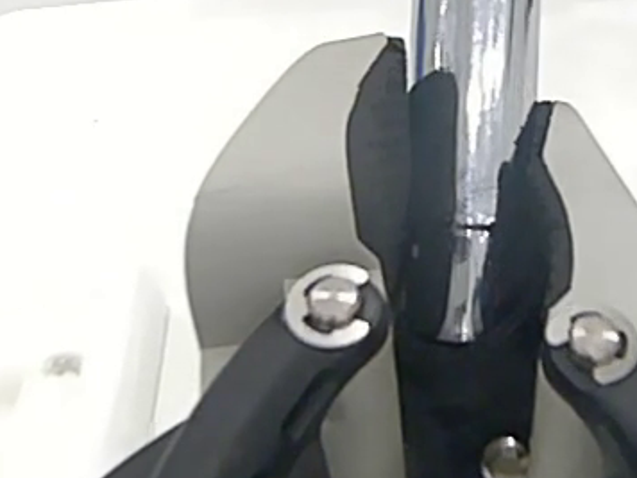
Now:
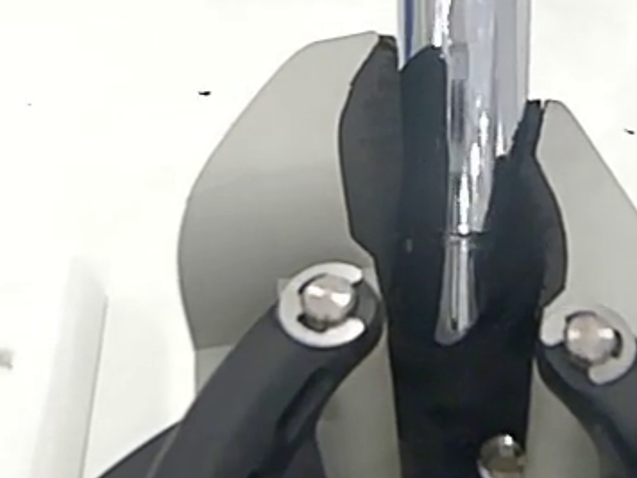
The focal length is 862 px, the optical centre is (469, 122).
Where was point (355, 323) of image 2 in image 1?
moved
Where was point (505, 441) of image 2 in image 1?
moved
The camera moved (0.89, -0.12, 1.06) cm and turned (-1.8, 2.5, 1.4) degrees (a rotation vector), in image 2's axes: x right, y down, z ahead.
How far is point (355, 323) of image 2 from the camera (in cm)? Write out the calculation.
In image 1: it moved, so can't triangulate
Depth ≈ 9.0 cm
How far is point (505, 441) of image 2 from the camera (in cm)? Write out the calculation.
In image 1: it moved, so can't triangulate
Depth ≈ 11.1 cm
